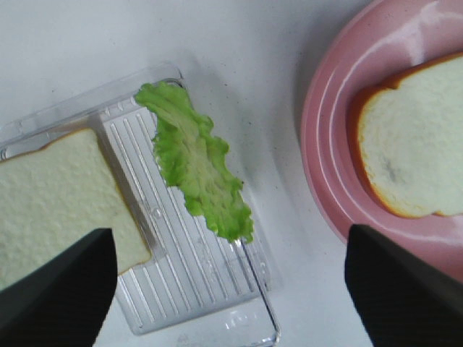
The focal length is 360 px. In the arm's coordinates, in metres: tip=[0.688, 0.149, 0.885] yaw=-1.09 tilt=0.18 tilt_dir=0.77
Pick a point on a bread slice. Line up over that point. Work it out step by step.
Bread slice: at (406, 121)
Going straight down, the gripper lands at: (237, 161)
Gap right in the picture ≈ 0.112 m
Gap up in the picture ≈ 0.035 m
Picture right, in the arm's axes = (cos(yaw), sin(yaw)) = (cos(-1.09), sin(-1.09)) = (0.462, -0.887)
Picture up, in the arm's axes = (-sin(yaw), cos(yaw)) = (0.887, 0.462)
Move = gap right · picture right + gap up · picture up = 0.112 · (0.462, -0.887) + 0.035 · (0.887, 0.462) = (0.083, -0.083) m
Goal = tip + move = (0.688, 0.149) + (0.083, -0.083) = (0.771, 0.066) m
Distance to move = √(0.083² + (-0.083)²) = 0.117 m
Already lined up (within 0.02 m)? 0.117 ≥ 0.02, so no
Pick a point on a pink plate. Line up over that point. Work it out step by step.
Pink plate: at (394, 35)
Going straight down, the gripper lands at: (237, 161)
Gap right in the picture ≈ 0.105 m
Gap up in the picture ≈ 0.092 m
Picture right, in the arm's axes = (cos(yaw), sin(yaw)) = (cos(-1.09), sin(-1.09)) = (0.462, -0.887)
Picture up, in the arm's axes = (-sin(yaw), cos(yaw)) = (0.887, 0.462)
Move = gap right · picture right + gap up · picture up = 0.105 · (0.462, -0.887) + 0.092 · (0.887, 0.462) = (0.130, -0.051) m
Goal = tip + move = (0.688, 0.149) + (0.130, -0.051) = (0.818, 0.098) m
Distance to move = √(0.130² + (-0.051)²) = 0.140 m
Already lined up (within 0.02 m)? 0.140 ≥ 0.02, so no
